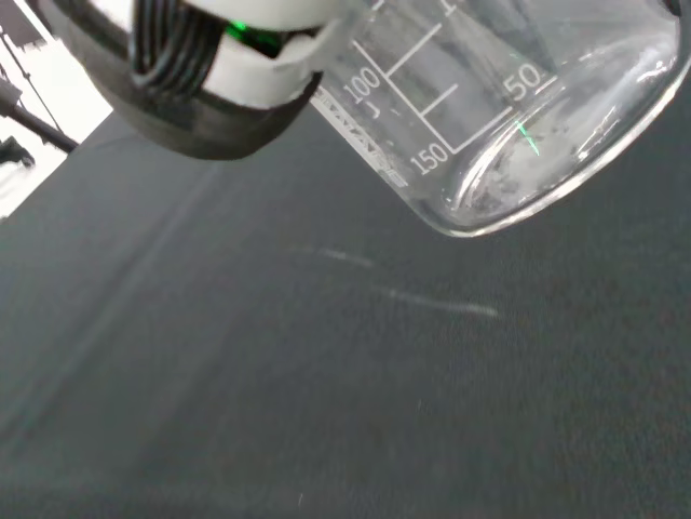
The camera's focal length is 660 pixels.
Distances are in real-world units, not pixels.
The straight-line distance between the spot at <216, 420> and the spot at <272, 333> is 50 mm.
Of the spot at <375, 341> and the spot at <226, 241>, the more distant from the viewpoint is the spot at <226, 241>.
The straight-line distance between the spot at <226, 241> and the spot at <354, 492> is 214 mm.
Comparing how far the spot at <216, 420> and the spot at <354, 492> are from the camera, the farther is the spot at <216, 420>.
